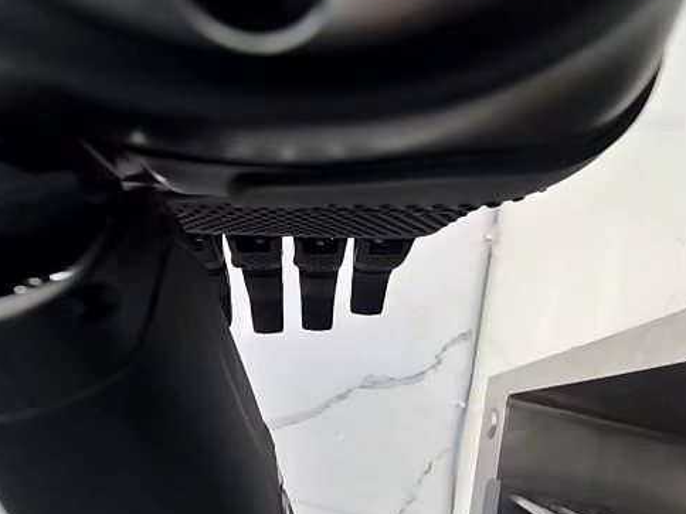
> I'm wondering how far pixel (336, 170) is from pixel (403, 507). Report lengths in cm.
About 51.9 cm.
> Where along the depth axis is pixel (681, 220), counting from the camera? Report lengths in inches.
About 10.9 in.
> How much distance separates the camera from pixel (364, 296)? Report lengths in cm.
About 18.7 cm.
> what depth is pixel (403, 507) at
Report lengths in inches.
About 18.8 in.
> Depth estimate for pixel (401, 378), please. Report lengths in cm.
About 51.6 cm.
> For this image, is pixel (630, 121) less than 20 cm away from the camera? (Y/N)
Y.
